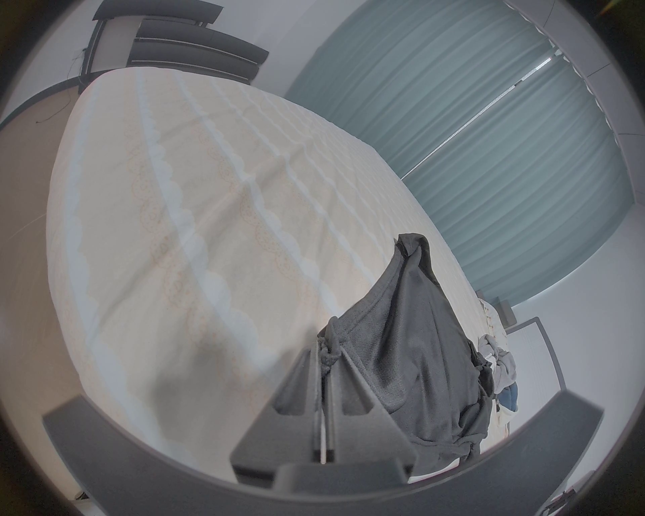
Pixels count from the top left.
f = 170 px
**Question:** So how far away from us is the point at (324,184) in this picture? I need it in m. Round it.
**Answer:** 0.26 m, roughly.

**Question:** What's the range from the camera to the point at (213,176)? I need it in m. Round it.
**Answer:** Close to 0.13 m.

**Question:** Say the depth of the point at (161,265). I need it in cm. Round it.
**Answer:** 8 cm, roughly.

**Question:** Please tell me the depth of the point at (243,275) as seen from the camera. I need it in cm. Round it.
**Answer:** About 11 cm.

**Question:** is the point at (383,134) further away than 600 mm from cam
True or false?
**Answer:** True.

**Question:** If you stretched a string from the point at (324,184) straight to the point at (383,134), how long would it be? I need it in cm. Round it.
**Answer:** Roughly 152 cm.

